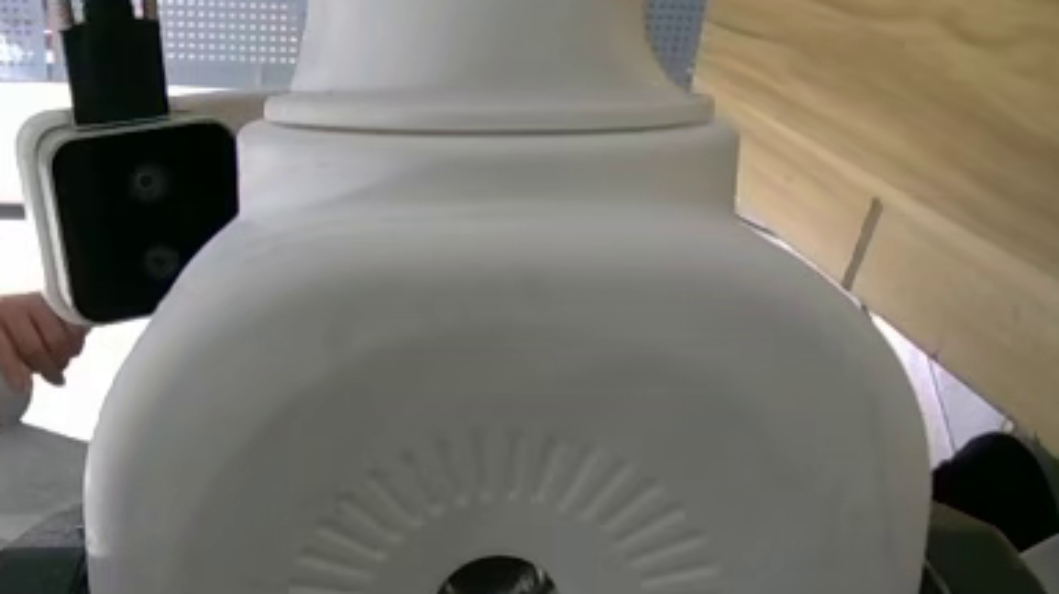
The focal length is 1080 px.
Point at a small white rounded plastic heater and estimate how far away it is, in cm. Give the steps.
Location: (507, 488)
Edge pixels: (97, 440), (922, 440)
Apparent span = 922 − 97 = 825 px
True span ≈ 5.6 cm
Distance = focal length × true span ÷ apparent span = 1080 × 5.6 ÷ 825 = 7.3 cm
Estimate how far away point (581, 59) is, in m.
0.07
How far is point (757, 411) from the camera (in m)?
0.07
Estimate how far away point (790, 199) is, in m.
0.57
